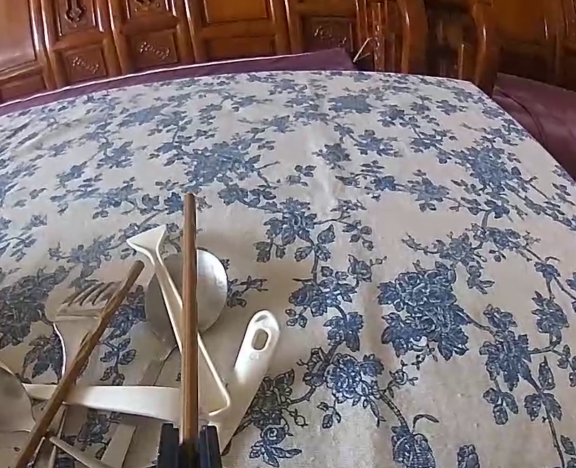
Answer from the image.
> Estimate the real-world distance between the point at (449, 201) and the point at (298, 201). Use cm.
11.0cm
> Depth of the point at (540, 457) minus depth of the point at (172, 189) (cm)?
-17.3cm
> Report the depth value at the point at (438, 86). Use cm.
55.0cm
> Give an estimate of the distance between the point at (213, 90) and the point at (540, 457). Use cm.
50.9cm
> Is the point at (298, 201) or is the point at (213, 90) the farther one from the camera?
The point at (213, 90)
